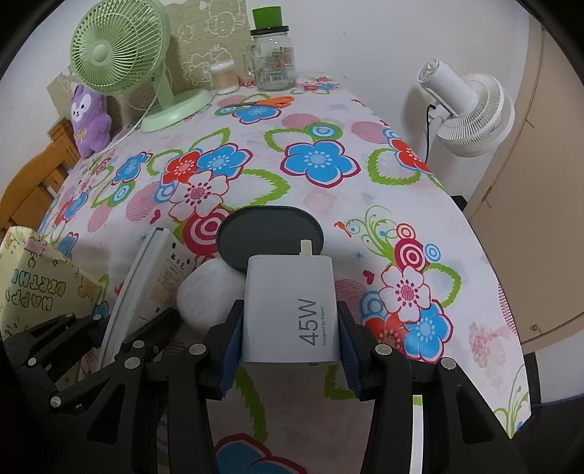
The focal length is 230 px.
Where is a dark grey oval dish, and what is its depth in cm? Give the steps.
Position in the image: (270, 237)
Opposite edges: (217, 247), (316, 221)
Size in pixels = √((316 - 217)² + (247 - 221)²) = 102 px
Actual size ≈ 7.4 cm
Distance from the camera = focal length × actual size / size in pixels = 230 × 7.4 / 102 = 16.7 cm
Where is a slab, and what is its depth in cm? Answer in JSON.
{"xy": [145, 276], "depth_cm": 11.8}
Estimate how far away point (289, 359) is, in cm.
9.0
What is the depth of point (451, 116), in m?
0.412
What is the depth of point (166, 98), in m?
0.342
